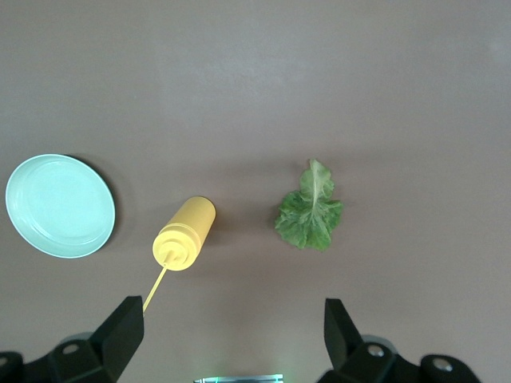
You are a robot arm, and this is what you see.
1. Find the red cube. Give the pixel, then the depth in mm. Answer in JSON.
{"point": null, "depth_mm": null}
